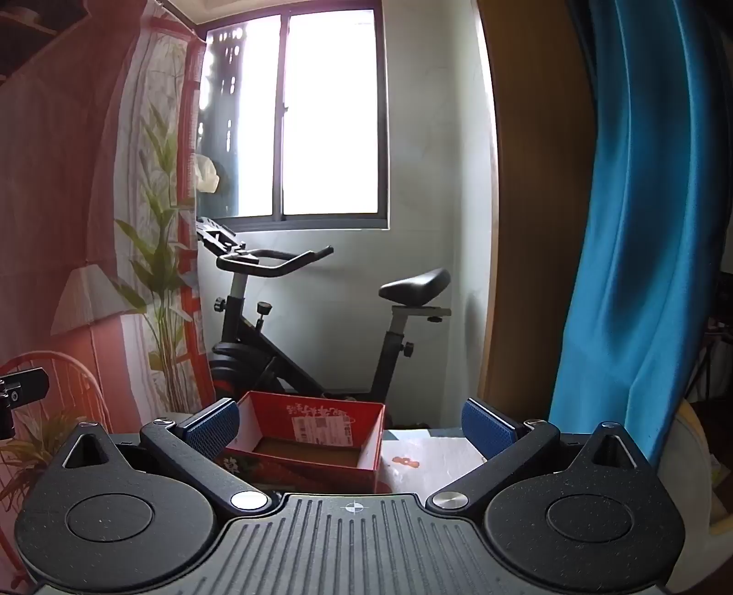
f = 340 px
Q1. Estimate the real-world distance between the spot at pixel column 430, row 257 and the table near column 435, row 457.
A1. 35.0 inches

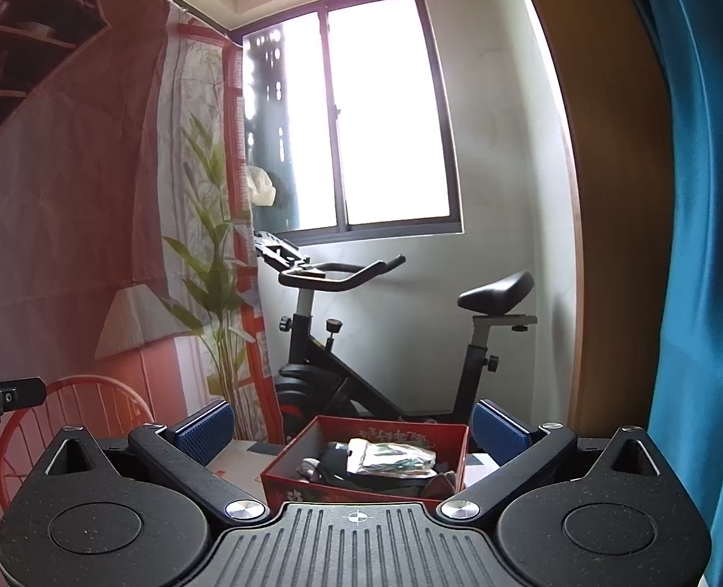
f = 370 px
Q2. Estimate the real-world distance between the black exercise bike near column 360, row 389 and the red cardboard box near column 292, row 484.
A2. 28.0 inches

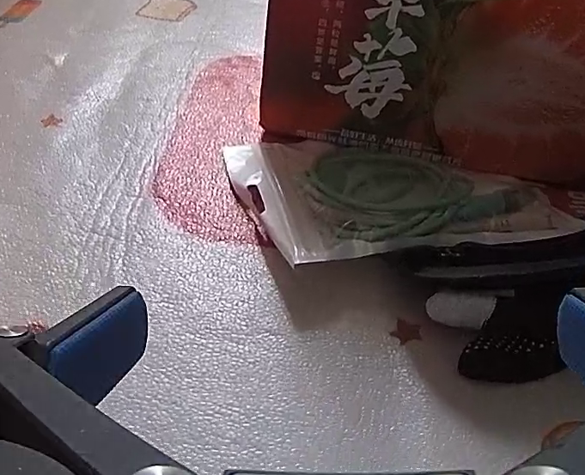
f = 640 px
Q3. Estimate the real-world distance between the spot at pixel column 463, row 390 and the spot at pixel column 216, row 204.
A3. 5.5 inches

